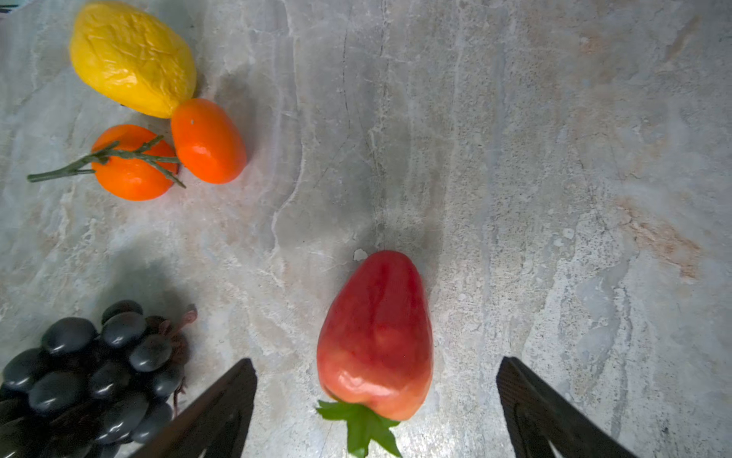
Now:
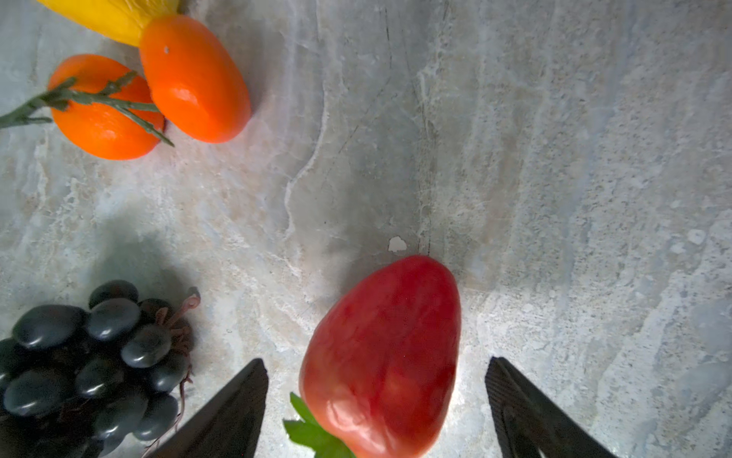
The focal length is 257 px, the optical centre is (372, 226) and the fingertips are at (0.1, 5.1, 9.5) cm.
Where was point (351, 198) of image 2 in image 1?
[323, 221]
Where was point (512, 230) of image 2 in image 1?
[444, 237]
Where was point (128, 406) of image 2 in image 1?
[132, 405]
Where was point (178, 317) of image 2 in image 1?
[176, 332]
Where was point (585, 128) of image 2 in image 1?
[484, 163]
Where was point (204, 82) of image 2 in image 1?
[216, 141]
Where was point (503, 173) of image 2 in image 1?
[433, 196]
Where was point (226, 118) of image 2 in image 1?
[230, 166]
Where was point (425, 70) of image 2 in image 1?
[373, 129]
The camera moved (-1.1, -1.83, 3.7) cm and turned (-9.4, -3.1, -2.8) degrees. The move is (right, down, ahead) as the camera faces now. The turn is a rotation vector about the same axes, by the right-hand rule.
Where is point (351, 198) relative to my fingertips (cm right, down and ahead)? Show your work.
Same point in image 1: (323, 221)
Lens distortion: small
With the camera's turn undone = (323, 221) rotated by (9.4, 3.1, 2.8) degrees = (338, 176)
Disparity in y = 176 - 198 = -22 px
Pixels from centre = 176 - 226 = -50 px
Depth = (focal length * move down - pixels from centre * move ahead) / disparity = (257 * (-1.83) - (-50) * 3.7) / (-22) = (-470.31 - (-185)) / (-22) = -285.31 / (-22) = 13.0 cm
Right of the camera = (x - centre x) * depth / focal length = (351 - 372) * 13.0 / 257 = -1.1 cm
Down from the camera = (y - centre y) * depth / focal length = (198 - 226) * 13.0 / 257 = -1.4 cm
Offset = (right, down, depth) - fingertips = (-1.1, -1.4, 13.0) - (0.1, 5.1, 9.5) = (-1.2, -6.5, 3.5) cm
Between the fingers? no
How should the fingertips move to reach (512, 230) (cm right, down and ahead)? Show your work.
Same point in image 1: (444, 237)
Lens distortion: small
With the camera's turn undone = (444, 237) rotated by (9.4, 3.1, 2.8) degrees = (460, 198)
Disparity in x = 460 - 512 = -52 px
Pixels from centre = 460 - 372 = 88 px
Depth = (focal length * move right - pixels from centre * move ahead) / disparity = (257 * (-1.1) - 88 * 3.7) / (-52) = (-282.7 - 325.6) / (-52) = -608.3 / (-52) = 11.7 cm
Right of the camera = (x - centre x) * depth / focal length = (512 - 372) * 11.7 / 257 = 6.4 cm
Down from the camera = (y - centre y) * depth / focal length = (230 - 226) * 11.7 / 257 = 0.2 cm
Offset = (right, down, depth) - fingertips = (6.4, 0.2, 11.7) - (0.1, 5.1, 9.5) = (6.3, -4.9, 2.2) cm
Between the fingers? no
